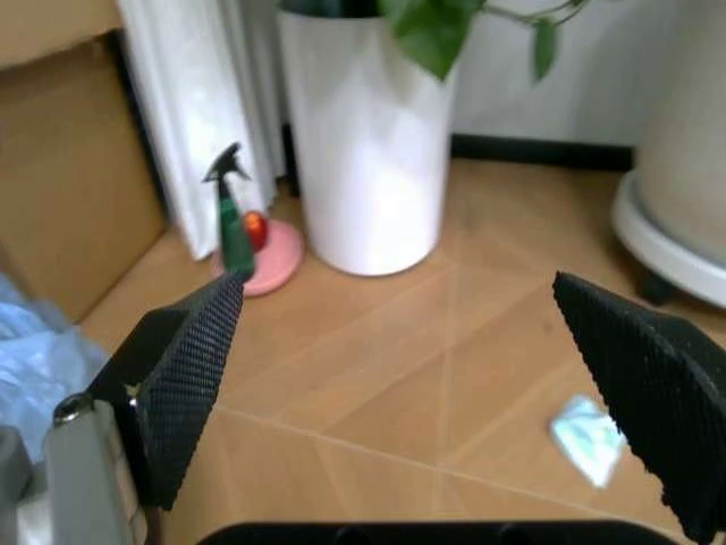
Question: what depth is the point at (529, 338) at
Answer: approx. 71.4 cm

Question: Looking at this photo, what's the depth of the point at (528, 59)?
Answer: approx. 103.0 cm

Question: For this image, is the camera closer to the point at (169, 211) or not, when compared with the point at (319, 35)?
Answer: no

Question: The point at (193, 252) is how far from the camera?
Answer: approx. 89.3 cm

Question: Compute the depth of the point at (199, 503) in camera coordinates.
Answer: approx. 55.2 cm

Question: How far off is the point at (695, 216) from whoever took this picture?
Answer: approx. 65.0 cm

